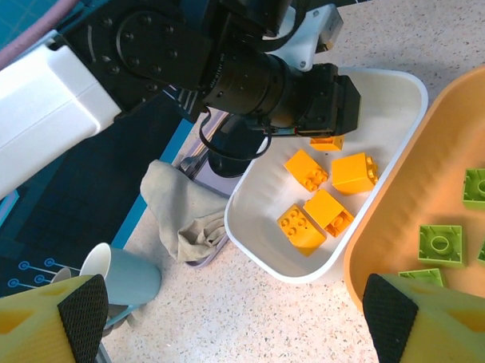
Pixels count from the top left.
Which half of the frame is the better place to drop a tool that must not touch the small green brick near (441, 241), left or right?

Left

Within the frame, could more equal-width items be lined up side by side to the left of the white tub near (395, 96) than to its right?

Yes

